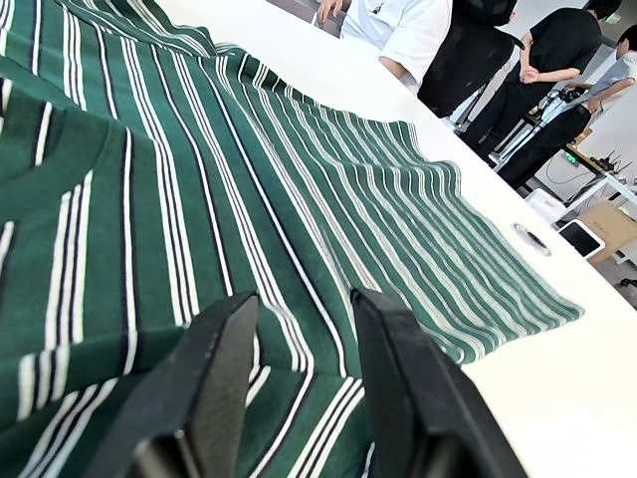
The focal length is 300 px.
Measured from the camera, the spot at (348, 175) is 27.8 centimeters away.
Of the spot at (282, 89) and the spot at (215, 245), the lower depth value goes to the spot at (215, 245).
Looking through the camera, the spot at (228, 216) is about 16.8 centimeters away.
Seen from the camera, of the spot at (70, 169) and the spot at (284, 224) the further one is the spot at (284, 224).
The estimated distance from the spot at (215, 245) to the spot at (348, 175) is 16.6 centimeters.
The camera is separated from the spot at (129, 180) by 14.7 centimeters.
